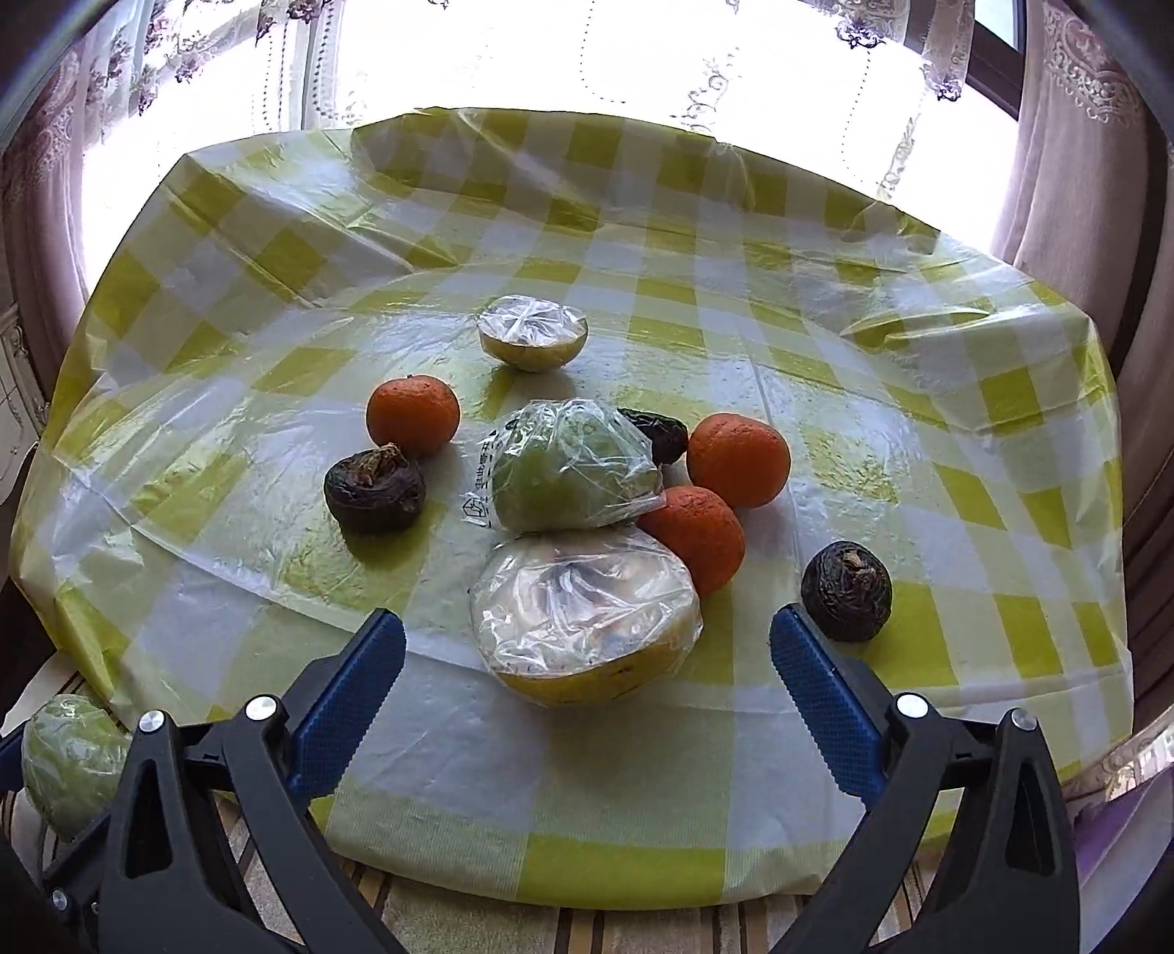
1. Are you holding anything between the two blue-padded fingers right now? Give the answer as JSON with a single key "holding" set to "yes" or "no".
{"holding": "no"}
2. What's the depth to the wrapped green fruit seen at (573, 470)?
about 13.7 centimeters
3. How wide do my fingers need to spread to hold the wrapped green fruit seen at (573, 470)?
about 5.9 centimeters
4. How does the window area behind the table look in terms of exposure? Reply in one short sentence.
The window area is overexposed and looks mostly bright white.
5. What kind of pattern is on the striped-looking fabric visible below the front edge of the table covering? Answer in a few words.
Brown and beige stripes
